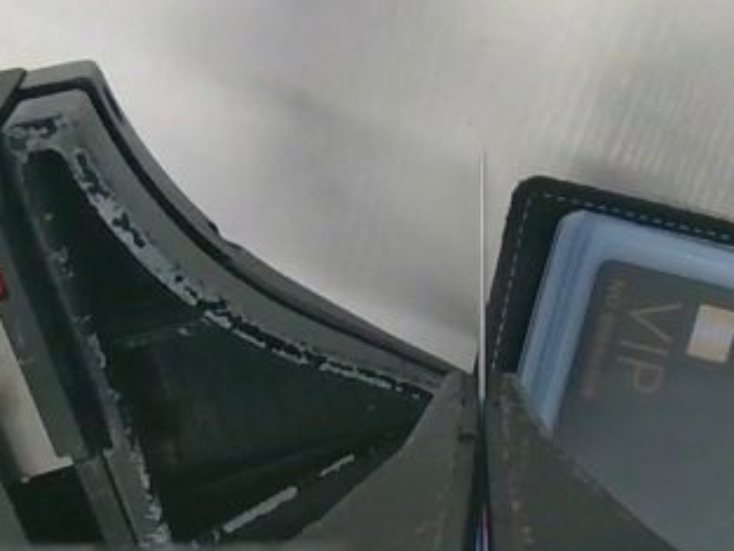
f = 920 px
1. depth from camera for pixel (636, 538)
Give it in inches. No need to be exact. Reply in plain English.
3 inches or so.
2. Can you measure pixel (624, 134) to pixel (226, 99)? Give it in inches. No need to be exact. Reply in plain English.
It comes to 5 inches.
3. How far back from the lens is pixel (624, 134)? Give it in inches. No need to be exact. Reply in plain English.
About 8 inches.
4. Tell me whether pixel (134, 254) is closer to the camera than pixel (69, 19). Reply YES or NO.
YES
5. How far does the camera sit from pixel (226, 99)? Give it in inches. No need to be exact. Reply in plain English.
Approximately 11 inches.
6. How far off is pixel (50, 228) from whoever took this picture? Give it in inches. No need to be exact. Reply in plain English.
Around 6 inches.
